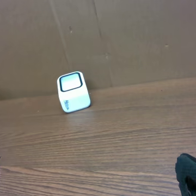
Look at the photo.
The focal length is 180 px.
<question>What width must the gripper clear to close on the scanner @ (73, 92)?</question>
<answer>3.7 inches</answer>
